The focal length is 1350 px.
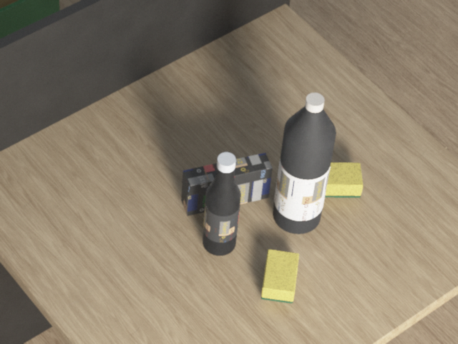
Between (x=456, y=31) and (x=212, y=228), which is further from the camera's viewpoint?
(x=456, y=31)

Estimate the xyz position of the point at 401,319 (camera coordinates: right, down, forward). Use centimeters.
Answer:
(29.6, 25.4, 232.9)

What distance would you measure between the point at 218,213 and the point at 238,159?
6.18 inches

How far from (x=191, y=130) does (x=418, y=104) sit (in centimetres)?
115.0

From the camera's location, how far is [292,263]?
2.349m

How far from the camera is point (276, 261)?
7.711ft

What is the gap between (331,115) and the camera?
261.9 cm

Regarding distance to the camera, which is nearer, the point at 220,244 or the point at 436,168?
the point at 220,244

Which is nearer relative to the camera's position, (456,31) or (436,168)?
(436,168)

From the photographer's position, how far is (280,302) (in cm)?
233.7

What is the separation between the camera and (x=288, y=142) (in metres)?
2.266

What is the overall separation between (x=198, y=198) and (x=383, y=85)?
1.306 m

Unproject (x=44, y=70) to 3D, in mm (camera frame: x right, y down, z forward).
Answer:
(-332, -182, 2439)

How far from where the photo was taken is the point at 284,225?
242.5cm

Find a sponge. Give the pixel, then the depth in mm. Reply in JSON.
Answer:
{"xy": [344, 180], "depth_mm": 2469}

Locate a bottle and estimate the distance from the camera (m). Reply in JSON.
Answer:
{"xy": [304, 168], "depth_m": 2.288}

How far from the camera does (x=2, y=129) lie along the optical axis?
2.472 metres

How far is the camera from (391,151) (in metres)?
2.569

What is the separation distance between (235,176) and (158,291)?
0.246 m
